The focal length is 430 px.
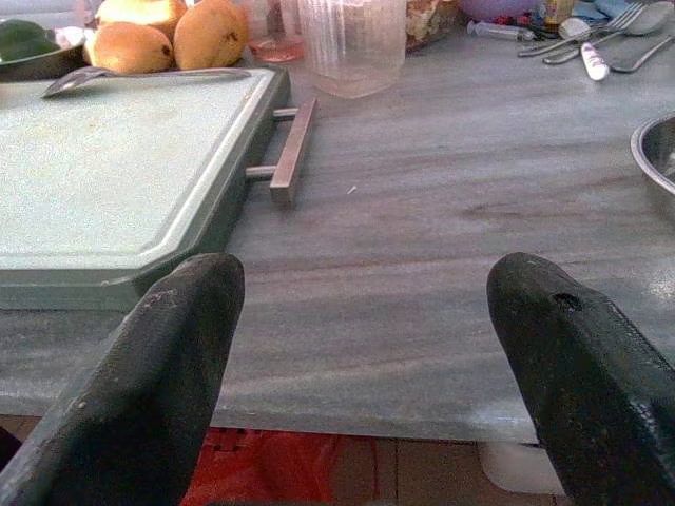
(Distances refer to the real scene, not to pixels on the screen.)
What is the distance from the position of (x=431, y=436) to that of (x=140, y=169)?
0.208 metres

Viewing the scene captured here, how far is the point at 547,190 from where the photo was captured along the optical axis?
0.232 m

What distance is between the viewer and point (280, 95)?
0.343 meters

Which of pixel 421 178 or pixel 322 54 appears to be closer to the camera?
pixel 421 178

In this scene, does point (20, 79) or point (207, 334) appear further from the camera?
point (20, 79)

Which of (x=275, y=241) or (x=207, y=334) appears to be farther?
(x=275, y=241)

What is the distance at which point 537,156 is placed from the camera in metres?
0.260

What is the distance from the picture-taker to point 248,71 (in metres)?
0.368

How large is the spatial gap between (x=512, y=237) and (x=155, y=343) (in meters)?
0.181

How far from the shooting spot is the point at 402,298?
18.2 centimetres

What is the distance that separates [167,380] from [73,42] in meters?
0.571

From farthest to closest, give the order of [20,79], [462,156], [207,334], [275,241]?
[20,79] → [462,156] → [275,241] → [207,334]

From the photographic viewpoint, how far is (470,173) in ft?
0.830

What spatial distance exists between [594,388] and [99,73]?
1.464 feet

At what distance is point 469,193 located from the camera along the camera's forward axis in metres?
0.238

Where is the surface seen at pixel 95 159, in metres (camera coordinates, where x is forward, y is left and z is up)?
(0.262, 0.151, 0.057)

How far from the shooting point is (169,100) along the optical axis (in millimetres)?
330

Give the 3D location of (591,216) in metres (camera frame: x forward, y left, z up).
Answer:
(0.212, -0.122, 0.018)

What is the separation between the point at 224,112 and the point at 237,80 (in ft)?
0.214

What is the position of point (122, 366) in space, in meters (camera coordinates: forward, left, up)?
(0.059, 0.030, -0.015)

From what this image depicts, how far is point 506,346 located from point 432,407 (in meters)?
0.061

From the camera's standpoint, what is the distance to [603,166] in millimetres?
245

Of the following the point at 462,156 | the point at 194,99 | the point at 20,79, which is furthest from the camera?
the point at 20,79
